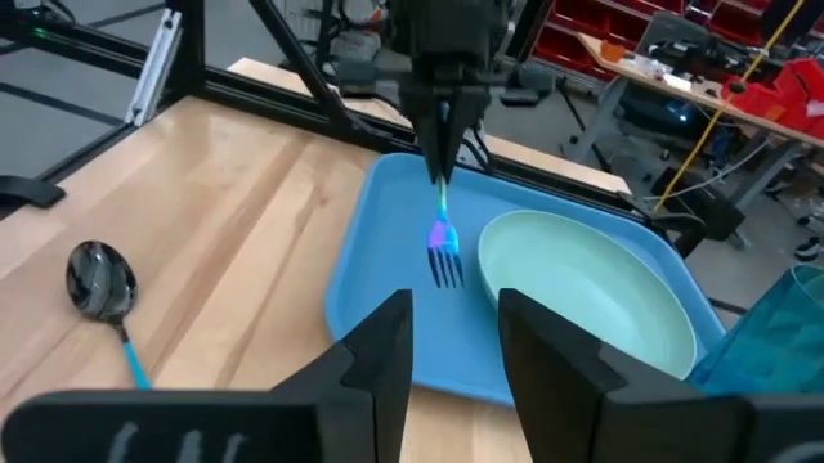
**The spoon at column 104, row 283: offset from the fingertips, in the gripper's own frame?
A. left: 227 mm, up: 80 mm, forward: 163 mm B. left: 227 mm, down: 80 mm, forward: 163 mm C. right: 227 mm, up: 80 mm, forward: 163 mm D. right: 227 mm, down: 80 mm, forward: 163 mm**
B

